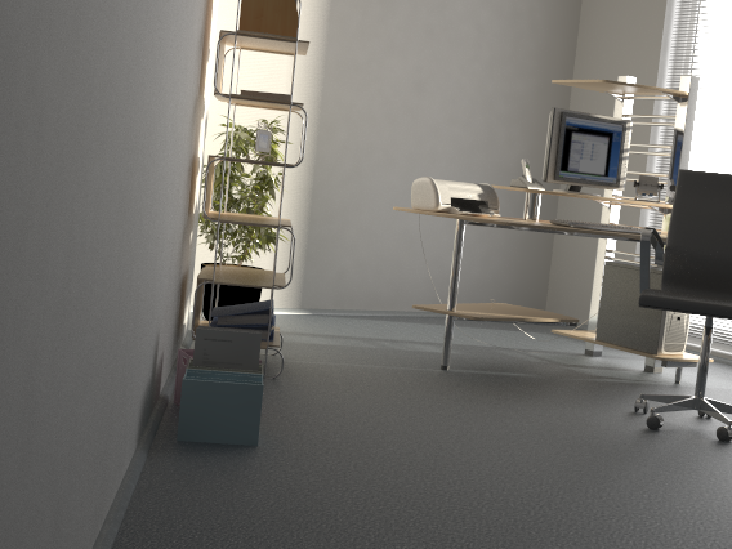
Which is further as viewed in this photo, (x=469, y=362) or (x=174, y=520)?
(x=469, y=362)

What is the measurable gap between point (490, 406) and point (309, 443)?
44.3 inches

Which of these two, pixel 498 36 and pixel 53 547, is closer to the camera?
pixel 53 547

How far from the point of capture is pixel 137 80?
2488 mm

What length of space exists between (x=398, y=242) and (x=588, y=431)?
3.11 m

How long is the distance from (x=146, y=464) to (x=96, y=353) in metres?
1.11

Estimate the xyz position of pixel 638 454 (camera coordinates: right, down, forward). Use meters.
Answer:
(0.96, 0.64, 3.97)

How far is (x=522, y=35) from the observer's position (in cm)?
752

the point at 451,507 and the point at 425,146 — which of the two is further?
the point at 425,146

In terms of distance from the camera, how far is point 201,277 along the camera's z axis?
15.5ft

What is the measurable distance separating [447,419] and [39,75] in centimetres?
301

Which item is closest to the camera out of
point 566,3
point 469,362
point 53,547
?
point 53,547

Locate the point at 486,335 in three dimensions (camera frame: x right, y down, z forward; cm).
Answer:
(72, 36, 675)

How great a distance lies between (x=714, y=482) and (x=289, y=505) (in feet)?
4.89

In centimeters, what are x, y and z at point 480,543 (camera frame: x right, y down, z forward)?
(28, 67, 282)

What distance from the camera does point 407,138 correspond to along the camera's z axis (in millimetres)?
7152

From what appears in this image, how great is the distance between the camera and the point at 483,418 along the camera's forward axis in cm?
434

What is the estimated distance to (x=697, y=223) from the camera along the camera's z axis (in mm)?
4748

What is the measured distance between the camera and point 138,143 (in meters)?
2.63

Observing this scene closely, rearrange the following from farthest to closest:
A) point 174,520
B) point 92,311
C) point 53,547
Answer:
1. point 174,520
2. point 92,311
3. point 53,547

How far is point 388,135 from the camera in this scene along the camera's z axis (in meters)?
7.08

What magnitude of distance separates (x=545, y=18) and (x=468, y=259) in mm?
1704

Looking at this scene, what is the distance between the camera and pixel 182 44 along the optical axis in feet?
11.8
